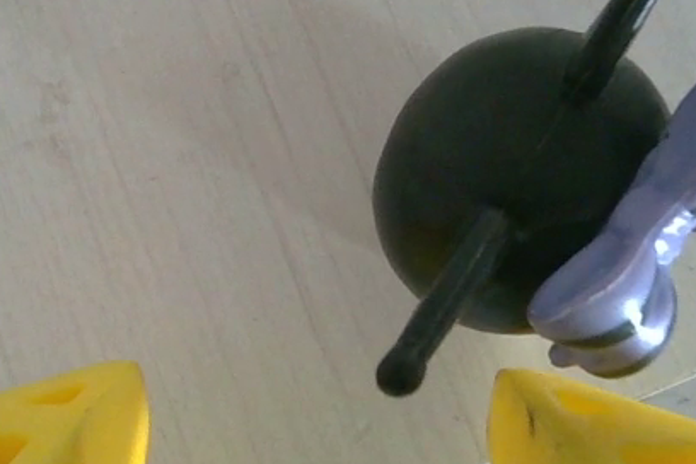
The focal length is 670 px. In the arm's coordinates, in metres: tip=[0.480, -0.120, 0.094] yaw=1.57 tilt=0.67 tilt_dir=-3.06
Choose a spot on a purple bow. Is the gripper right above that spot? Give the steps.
Purple bow: pixel (606, 278)
Where the gripper would land: (326, 387)
Gap right in the image ≈ 0.028 m
Gap up in the image ≈ 0.016 m
Image right, in the arm's axes = (cos(yaw), sin(yaw)) = (cos(1.57), sin(1.57)) = (0.001, 1.000)
Image up, in the arm's axes = (-sin(yaw), cos(yaw)) = (-1.000, 0.001)
Move = gap right · image right + gap up · image up = 0.028 · (0.001, 1.000) + 0.016 · (-1.000, 0.001) = (-0.016, 0.028) m
Goal = tip + move = (0.480, -0.120) + (-0.016, 0.028) = (0.464, -0.092) m
Length of the move = √((-0.016)² + 0.028²) = 0.032 m
Lined up (within 0.02 m)? 0.032 ≥ 0.02, so no
